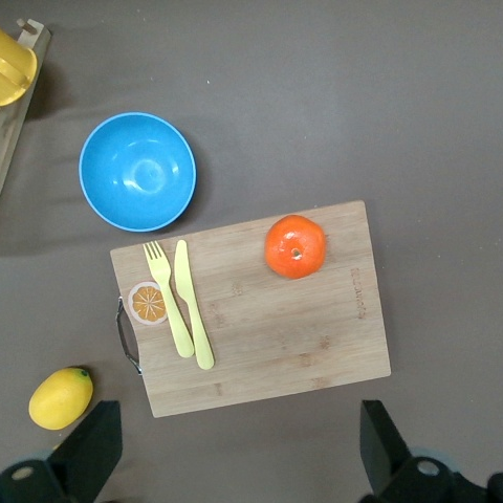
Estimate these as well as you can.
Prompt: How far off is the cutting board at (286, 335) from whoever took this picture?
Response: 53.4 centimetres

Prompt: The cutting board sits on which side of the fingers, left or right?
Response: right

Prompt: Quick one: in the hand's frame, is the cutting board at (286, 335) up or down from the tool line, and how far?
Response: 7.5 centimetres down

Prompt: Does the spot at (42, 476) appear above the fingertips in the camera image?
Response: no

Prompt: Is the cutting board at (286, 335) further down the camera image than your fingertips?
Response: no

